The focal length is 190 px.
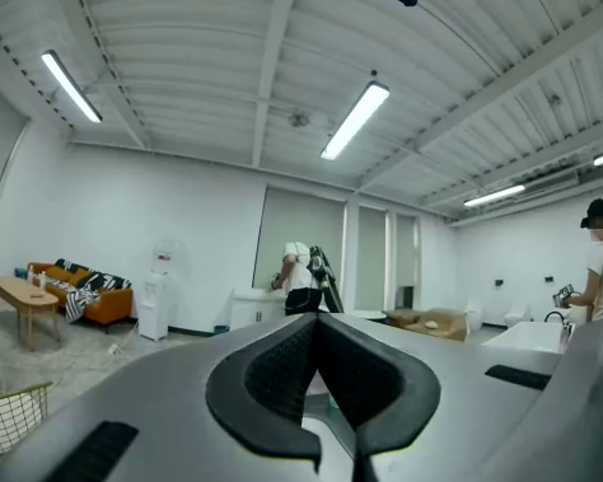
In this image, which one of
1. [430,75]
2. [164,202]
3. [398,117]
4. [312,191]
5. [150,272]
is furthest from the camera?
[312,191]

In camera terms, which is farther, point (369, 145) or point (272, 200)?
point (272, 200)

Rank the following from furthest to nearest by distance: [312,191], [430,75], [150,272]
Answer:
[312,191] → [150,272] → [430,75]

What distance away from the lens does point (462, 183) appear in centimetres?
269.6

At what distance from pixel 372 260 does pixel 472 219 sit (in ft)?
8.588

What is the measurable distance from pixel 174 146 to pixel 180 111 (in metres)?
0.823

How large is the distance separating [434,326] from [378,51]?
10.337ft

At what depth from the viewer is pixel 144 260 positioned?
7.867 ft

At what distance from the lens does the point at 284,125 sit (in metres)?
2.083

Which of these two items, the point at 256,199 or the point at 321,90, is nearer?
the point at 321,90

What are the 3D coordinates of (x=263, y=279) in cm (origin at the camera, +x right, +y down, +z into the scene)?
(-57.3, 58.8, 291.4)

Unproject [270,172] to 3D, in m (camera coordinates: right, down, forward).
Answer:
(-0.537, -1.160, 3.099)

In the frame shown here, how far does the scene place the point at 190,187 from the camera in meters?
2.694

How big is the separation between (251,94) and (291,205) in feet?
6.158

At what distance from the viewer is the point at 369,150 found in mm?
2381

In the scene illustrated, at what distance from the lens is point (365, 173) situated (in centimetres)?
300.7

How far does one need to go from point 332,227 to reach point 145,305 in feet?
10.126

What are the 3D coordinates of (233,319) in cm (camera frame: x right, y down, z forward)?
(-81.4, 95.5, 219.5)

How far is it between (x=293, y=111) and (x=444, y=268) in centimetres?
454.8

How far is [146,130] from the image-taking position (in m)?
2.190

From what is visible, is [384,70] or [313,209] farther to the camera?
[313,209]

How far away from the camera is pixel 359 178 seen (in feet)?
10.563

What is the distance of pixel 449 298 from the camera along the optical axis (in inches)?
150.36
